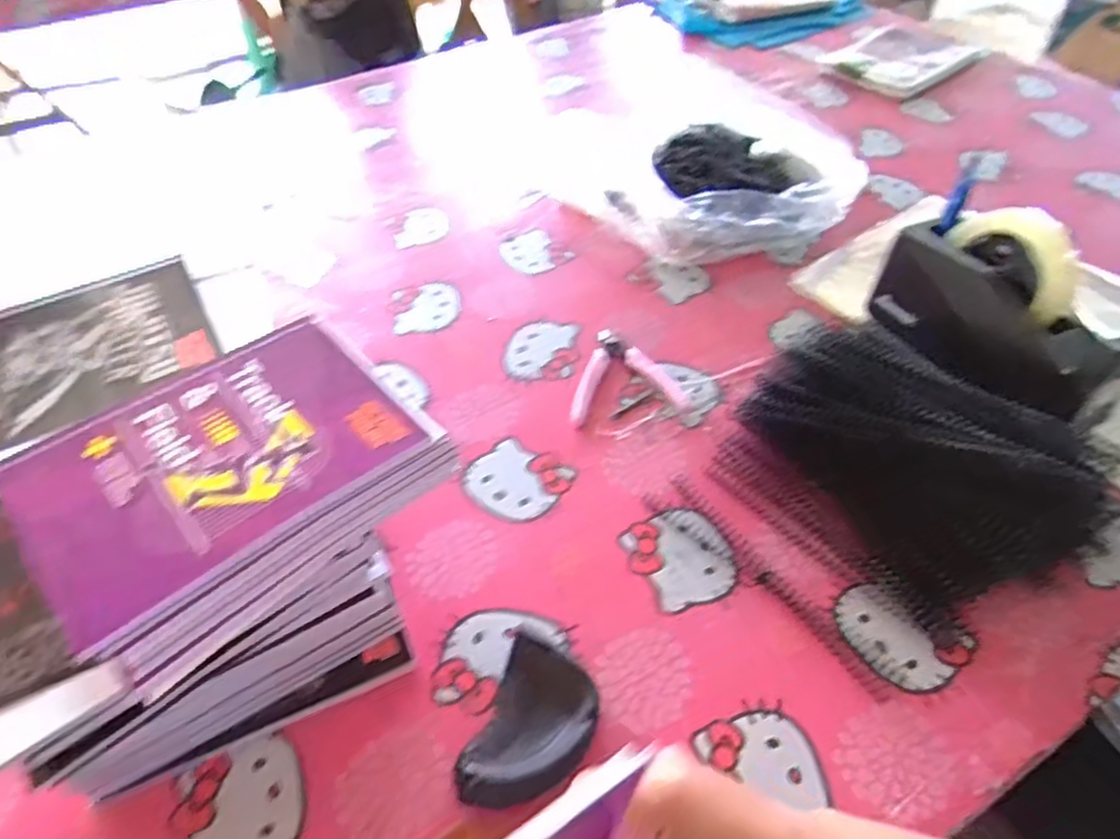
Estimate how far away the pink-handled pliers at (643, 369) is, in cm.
62.2
